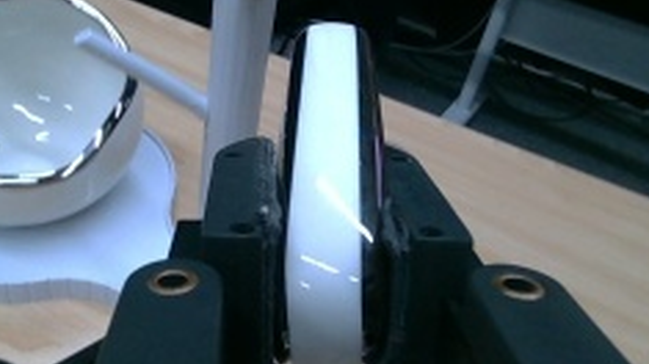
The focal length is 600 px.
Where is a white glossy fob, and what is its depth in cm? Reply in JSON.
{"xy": [332, 142], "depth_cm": 9.2}
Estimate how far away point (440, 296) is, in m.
0.077
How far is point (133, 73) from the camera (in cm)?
20.1
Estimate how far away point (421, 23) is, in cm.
205.2
